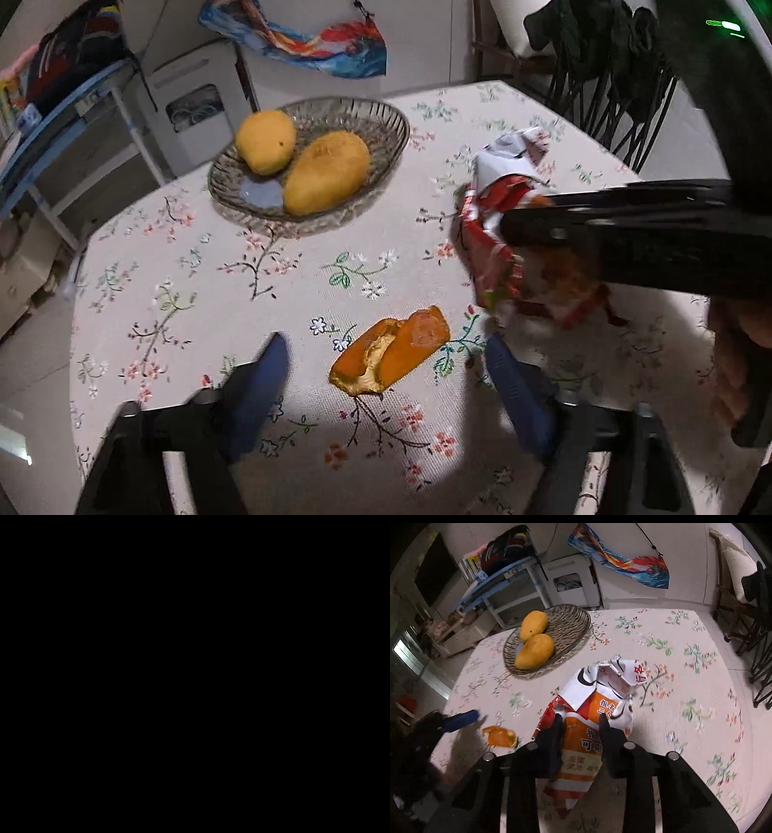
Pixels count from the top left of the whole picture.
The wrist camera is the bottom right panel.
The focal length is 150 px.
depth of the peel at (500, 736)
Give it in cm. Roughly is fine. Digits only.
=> 13
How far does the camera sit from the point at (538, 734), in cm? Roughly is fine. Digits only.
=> 9
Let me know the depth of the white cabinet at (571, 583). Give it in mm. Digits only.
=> 869
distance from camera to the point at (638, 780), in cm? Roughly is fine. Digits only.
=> 5
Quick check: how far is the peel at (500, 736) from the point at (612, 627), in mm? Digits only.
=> 192
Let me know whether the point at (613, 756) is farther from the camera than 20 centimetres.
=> no
